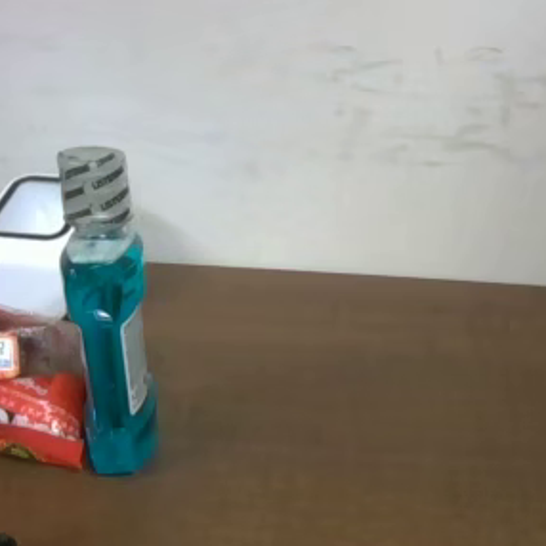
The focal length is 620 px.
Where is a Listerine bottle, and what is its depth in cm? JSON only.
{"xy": [104, 254], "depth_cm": 30.0}
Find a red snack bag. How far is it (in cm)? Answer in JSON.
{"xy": [14, 417], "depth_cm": 34.7}
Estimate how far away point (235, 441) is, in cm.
39.1
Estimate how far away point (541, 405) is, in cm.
44.4
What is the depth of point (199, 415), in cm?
41.3
